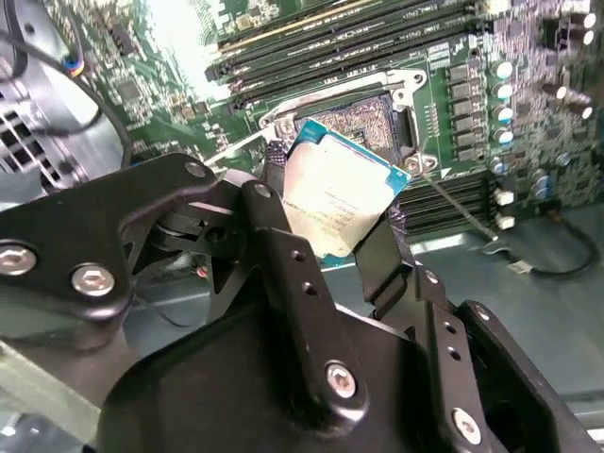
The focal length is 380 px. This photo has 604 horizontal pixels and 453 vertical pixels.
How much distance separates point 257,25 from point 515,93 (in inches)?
6.08

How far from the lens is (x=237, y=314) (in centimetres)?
7.4

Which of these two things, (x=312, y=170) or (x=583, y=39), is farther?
(x=583, y=39)

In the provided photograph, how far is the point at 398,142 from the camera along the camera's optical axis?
0.771ft

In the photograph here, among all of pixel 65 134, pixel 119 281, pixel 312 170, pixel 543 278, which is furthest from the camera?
pixel 65 134

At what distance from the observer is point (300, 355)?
2.46 inches

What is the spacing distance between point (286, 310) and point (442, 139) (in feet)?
0.66

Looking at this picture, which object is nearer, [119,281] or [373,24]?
[119,281]

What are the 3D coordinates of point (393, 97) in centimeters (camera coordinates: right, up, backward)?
(5.4, 7.4, -21.7)

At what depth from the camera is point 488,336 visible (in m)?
0.10

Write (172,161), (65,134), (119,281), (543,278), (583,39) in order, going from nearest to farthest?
(119,281), (172,161), (583,39), (543,278), (65,134)

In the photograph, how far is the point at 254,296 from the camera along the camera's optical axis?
0.09m

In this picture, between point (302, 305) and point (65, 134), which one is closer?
point (302, 305)

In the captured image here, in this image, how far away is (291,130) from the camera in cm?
23.1

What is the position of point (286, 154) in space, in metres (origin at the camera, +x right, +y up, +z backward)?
(-0.005, 0.026, -0.139)

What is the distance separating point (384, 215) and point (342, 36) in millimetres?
114

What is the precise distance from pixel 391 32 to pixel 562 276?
172 millimetres

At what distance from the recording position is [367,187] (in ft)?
0.47

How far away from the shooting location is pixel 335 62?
212 millimetres

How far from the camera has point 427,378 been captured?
75 mm

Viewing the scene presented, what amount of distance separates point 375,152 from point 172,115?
0.13m

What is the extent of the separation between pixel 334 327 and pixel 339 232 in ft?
0.27

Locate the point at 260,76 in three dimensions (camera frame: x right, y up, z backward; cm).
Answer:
(-2.3, 8.6, -21.7)
